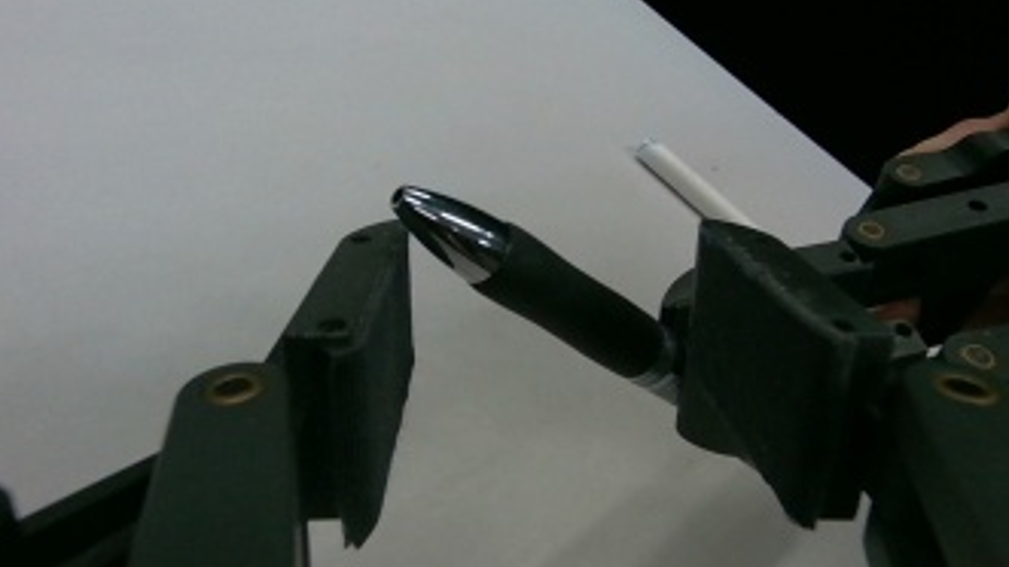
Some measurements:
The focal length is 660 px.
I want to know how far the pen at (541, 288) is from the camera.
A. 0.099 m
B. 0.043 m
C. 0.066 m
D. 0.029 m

A

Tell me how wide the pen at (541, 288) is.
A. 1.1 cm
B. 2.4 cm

A

